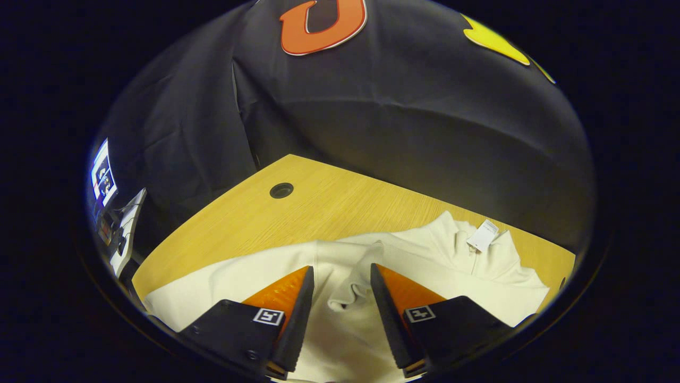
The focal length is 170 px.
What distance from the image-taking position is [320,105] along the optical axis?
329mm

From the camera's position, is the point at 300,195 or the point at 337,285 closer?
the point at 337,285

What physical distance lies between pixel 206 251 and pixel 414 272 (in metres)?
0.34

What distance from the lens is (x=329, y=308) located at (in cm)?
14.9

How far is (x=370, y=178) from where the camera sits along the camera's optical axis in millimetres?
378

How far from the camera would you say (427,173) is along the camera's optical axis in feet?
0.94

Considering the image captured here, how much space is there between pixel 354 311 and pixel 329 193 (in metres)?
0.26

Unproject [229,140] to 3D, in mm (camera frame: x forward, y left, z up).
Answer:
(556, 455, 260)

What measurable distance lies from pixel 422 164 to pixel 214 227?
438 mm

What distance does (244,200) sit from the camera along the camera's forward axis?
34.9 cm

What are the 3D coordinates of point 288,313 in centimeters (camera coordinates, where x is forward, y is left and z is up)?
(6.9, 2.9, -7.3)

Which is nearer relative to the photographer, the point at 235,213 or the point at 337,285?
the point at 337,285

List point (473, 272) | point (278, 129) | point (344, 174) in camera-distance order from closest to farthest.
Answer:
point (473, 272)
point (344, 174)
point (278, 129)

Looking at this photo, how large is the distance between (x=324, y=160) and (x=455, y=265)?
0.40 metres

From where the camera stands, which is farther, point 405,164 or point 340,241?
point 405,164

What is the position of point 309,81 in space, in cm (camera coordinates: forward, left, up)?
(29.5, 6.9, 28.9)

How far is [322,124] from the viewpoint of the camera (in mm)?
360

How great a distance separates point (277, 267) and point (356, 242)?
11.1cm

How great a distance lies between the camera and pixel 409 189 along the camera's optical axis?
338mm

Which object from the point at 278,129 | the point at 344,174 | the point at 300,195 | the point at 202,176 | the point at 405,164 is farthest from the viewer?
the point at 202,176

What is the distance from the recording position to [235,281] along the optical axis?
0.551 ft

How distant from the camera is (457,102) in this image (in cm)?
17.1

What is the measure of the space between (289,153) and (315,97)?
0.824ft
